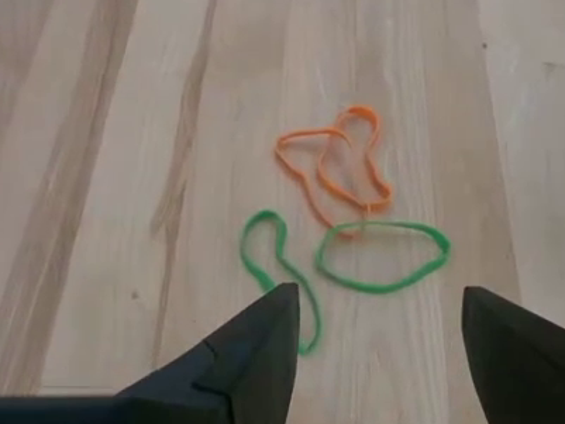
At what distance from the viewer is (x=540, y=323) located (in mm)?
79

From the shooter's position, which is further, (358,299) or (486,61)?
(486,61)

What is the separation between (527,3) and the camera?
0.336 metres

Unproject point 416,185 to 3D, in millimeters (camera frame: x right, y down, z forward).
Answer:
(79, -16, 261)

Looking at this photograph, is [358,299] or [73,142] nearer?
[358,299]

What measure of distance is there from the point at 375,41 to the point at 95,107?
17.9cm

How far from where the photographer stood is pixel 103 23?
0.955 feet

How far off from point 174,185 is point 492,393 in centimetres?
19.9

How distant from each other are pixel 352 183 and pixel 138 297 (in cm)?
12.6

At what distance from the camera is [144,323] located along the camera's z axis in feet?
0.723

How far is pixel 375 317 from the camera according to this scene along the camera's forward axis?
8.98 inches

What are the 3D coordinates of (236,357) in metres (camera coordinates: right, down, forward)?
(-0.007, 0.022, 0.069)

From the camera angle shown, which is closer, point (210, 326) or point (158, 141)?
point (210, 326)

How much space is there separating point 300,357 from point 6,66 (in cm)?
22.5

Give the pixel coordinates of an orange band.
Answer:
[336, 159]

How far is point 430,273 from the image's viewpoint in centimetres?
24.0

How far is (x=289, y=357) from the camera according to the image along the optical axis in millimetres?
95

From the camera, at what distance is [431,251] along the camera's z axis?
245 millimetres
